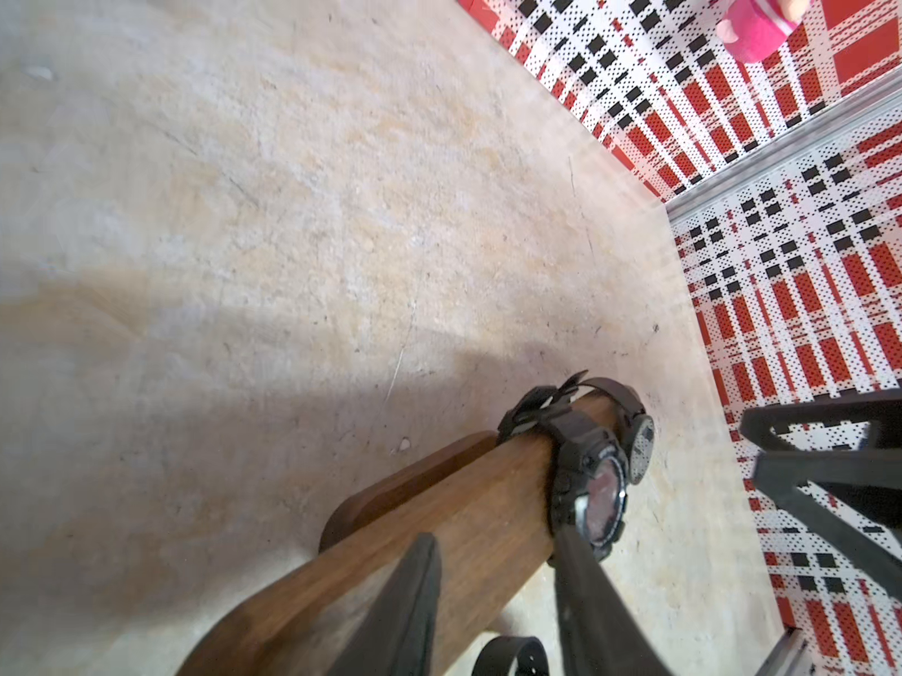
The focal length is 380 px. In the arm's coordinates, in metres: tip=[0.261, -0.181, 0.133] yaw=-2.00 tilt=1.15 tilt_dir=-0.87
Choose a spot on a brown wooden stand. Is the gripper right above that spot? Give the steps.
Brown wooden stand: pixel (468, 496)
Where the gripper would land: (311, 553)
Gap right in the image ≈ 0.020 m
Gap up in the image ≈ 0.016 m
Image right, in the arm's axes = (cos(yaw), sin(yaw)) = (cos(-2.00), sin(-2.00)) = (-0.416, -0.909)
Image up, in the arm's axes = (-sin(yaw), cos(yaw)) = (0.909, -0.416)
Move = gap right × image right + gap up × image up = 0.020 × (-0.416, -0.909) + 0.016 × (0.909, -0.416) = (0.006, -0.025) m
Goal = tip + move = (0.261, -0.181) + (0.006, -0.025) = (0.267, -0.206) m
Length of the move = √(0.006² + (-0.025)²) = 0.026 m
Lined up (within 0.02 m)? 0.026 ≥ 0.02, so no
